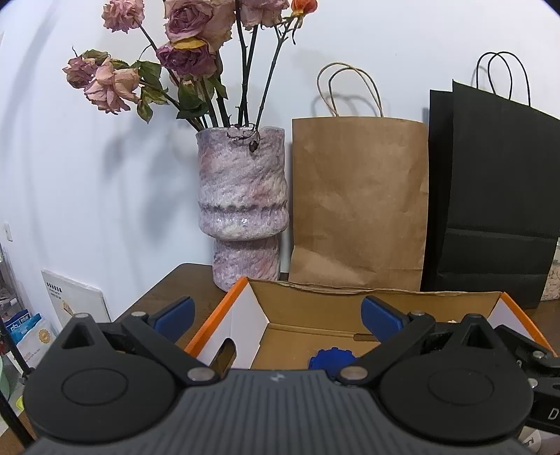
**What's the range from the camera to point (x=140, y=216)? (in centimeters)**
52.2

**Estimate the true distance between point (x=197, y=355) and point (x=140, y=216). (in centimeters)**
44.2

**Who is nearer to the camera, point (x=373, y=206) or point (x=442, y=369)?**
point (x=442, y=369)

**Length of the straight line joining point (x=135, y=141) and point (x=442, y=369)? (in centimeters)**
58.8

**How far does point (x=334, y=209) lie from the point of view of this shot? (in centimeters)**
36.8

